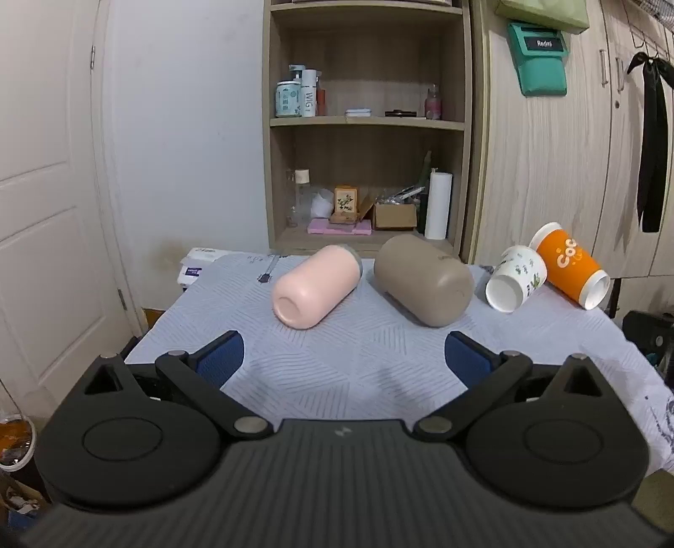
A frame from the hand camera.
Q: How wide does the hand have to open to take the pink cup at [305, 294]? Report lengths in cm.
A: 5.8
Q: Seen from the camera, which is farther off, the pink cup at [305, 294] or the orange paper cup at [574, 272]?
A: orange paper cup
